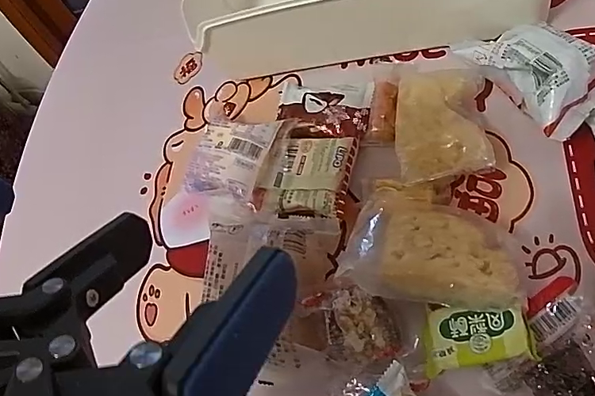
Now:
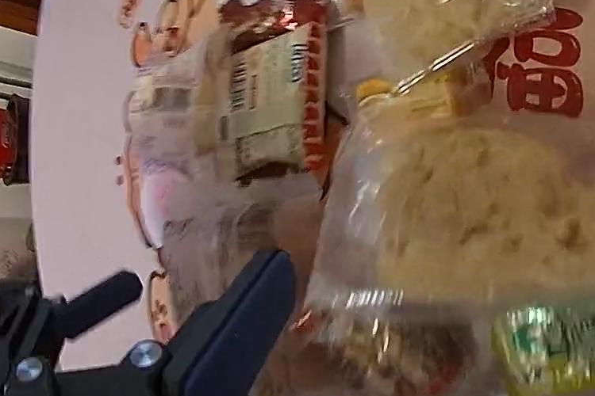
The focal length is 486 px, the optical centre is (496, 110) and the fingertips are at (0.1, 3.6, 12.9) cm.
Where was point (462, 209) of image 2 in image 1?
[433, 244]
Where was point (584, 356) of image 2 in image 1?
[477, 342]
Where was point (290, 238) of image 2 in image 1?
[313, 252]
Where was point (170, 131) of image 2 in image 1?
[238, 168]
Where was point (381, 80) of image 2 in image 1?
[393, 180]
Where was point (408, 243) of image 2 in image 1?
[404, 253]
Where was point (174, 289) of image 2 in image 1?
[213, 265]
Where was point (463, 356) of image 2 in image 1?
[403, 343]
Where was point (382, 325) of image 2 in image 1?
[369, 303]
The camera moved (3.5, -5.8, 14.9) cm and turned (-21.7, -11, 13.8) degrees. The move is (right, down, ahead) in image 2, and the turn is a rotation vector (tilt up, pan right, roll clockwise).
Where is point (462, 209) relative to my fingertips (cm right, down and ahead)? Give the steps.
Match in image 1: (433, 244)
Lens distortion: small
Without the rotation = (433, 244) rotated by (21.7, 11, -13.8) degrees = (538, 57)
Shift in y = 57 − 209 = -152 px
Pixels from centre = 57 − 110 = -53 px
Depth = (focal length × move down − pixels from centre × move ahead) / shift = (486 × (-5.8) − (-53) × 14.9) / (-152) = (-2818.8 − (-789.7)) / (-152) = -2029.1 / (-152) = 13.3 cm
Right of the camera = (x − centre x) × depth / focal length = (462 − 496) × 13.3 / 486 = -0.9 cm
Down from the camera = (y − centre y) × depth / focal length = (209 − 110) × 13.3 / 486 = 2.7 cm
From the fingertips = (right, down, depth) − fingertips = (-0.9, 2.7, 13.3) − (0.1, 3.6, 12.9) = (-1.0, -0.9, 0.4) cm
If I closed now, would that point be between the fingertips? maybe
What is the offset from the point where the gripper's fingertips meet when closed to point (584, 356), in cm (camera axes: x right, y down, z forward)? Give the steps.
Match in image 1: (477, 342)
Lens distortion: significant, but it mostly cancels in the depth
Without the rotation = (477, 342) rotated by (21.7, 11, -13.8) degrees = (599, 133)
Shift in y = 133 − 356 = -223 px
Pixels from centre = 133 − 110 = 23 px
Depth = (focal length × move down − pixels from centre × move ahead) / shift = (486 × (-5.8) − 23 × 14.9) / (-223) = (-2818.8 − 342.7) / (-223) = -3161.5 / (-223) = 14.2 cm
Right of the camera ≈ 2.9 cm
Down from the camera ≈ 8.0 cm
From the fingertips = (right, down, depth) − fingertips = (2.9, 8.0, 14.2) − (0.1, 3.6, 12.9) = (2.8, 4.4, 1.3) cm
If I closed now, would that point be between the fingertips? no
